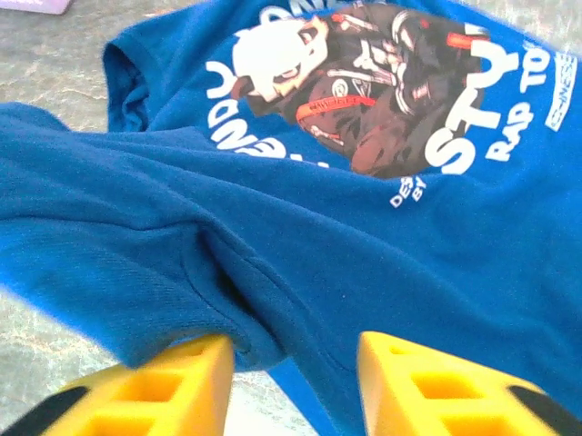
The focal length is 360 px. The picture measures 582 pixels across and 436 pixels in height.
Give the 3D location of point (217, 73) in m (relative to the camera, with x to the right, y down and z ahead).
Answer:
(-0.060, -0.111, 0.277)

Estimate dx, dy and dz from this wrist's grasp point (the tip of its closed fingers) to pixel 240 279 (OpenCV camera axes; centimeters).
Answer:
(-1.6, -1.7, 1.0)

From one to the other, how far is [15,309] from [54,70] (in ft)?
0.814

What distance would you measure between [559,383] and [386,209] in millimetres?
120

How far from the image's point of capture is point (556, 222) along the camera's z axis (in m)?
0.194

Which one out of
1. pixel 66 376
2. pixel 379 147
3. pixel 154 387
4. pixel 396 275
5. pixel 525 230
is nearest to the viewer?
pixel 154 387

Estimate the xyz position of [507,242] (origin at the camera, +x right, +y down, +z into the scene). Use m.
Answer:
(0.119, 0.015, 0.198)

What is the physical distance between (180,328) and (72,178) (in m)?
0.045

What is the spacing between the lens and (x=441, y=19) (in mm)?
243

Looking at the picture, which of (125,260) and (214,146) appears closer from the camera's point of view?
(125,260)

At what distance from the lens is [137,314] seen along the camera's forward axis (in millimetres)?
72

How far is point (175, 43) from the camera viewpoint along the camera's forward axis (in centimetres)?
29.3

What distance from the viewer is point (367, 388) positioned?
0.083 meters

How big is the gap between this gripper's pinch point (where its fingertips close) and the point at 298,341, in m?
0.020

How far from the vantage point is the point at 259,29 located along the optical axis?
278mm

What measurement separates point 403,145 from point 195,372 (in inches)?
7.67

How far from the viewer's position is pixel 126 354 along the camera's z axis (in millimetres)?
69

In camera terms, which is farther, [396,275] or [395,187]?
[395,187]

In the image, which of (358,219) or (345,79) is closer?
(358,219)

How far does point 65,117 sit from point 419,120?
33.3 cm

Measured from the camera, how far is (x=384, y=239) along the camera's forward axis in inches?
7.87

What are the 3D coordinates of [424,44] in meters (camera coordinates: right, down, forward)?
(0.088, -0.117, 0.241)

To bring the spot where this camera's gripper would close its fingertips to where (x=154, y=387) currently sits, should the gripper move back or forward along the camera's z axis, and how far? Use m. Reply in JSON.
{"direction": "back", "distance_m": 0.021}

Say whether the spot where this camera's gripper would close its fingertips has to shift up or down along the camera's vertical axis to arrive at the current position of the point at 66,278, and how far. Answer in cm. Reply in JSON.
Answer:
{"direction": "up", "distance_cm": 2.3}

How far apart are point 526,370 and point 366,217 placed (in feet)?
0.363

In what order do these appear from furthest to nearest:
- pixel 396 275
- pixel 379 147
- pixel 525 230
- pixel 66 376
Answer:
1. pixel 66 376
2. pixel 379 147
3. pixel 525 230
4. pixel 396 275

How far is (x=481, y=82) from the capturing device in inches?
8.85
